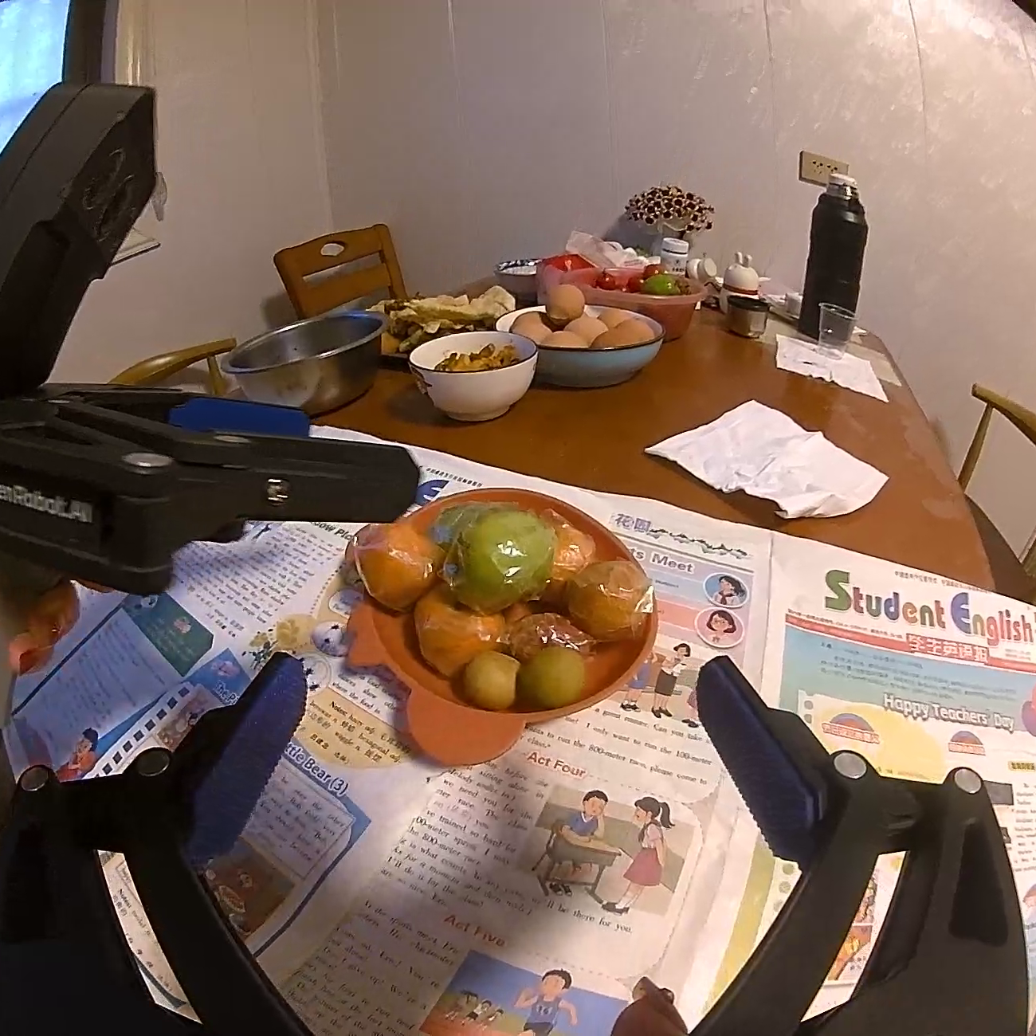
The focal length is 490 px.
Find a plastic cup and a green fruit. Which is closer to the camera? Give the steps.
Plastic cup: at (835, 321), depth ~ 55.8 cm
Green fruit: at (552, 677), depth ~ 18.3 cm
Comparison: 18.3 < 55.8
Closer: green fruit
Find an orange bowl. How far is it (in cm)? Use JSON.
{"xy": [455, 731], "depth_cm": 17.4}
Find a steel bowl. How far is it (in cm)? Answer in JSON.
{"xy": [313, 365], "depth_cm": 40.5}
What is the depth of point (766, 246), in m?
0.871
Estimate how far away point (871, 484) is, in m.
0.328
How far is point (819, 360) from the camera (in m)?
0.561
